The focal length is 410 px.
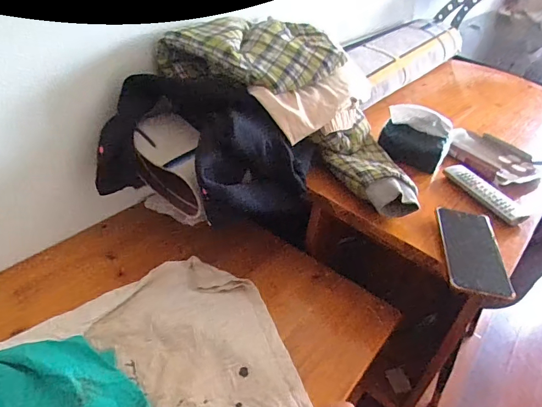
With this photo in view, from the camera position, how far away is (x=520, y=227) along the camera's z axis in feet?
2.214

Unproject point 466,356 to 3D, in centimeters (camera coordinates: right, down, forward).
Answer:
(62.5, 48.9, 131.9)

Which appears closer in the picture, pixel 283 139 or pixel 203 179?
pixel 203 179

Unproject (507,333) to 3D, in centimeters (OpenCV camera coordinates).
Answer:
(83.5, 45.7, 145.6)

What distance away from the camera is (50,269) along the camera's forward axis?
25.08 inches

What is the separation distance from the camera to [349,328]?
62.5 cm

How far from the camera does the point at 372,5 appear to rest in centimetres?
133.8

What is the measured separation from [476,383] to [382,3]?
4.066ft

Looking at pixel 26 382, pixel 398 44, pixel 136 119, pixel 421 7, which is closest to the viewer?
pixel 26 382

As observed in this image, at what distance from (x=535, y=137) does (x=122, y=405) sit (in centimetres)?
112.2

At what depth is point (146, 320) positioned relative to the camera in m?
0.569

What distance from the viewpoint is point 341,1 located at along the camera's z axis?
1.398m

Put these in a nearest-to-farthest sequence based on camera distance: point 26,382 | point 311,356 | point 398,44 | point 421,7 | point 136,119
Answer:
1. point 26,382
2. point 311,356
3. point 136,119
4. point 398,44
5. point 421,7

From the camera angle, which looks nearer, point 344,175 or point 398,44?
point 344,175

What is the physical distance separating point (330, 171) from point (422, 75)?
0.683 meters

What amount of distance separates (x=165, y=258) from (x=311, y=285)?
245 mm

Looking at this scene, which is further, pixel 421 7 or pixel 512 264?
pixel 421 7

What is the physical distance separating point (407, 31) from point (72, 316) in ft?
3.792

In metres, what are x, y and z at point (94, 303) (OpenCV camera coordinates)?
(-0.251, 0.142, 0.586)

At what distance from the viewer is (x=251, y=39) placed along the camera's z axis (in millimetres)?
679

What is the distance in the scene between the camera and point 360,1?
1.359m

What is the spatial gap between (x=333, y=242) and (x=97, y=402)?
42.7 centimetres

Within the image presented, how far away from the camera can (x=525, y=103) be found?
120.7cm
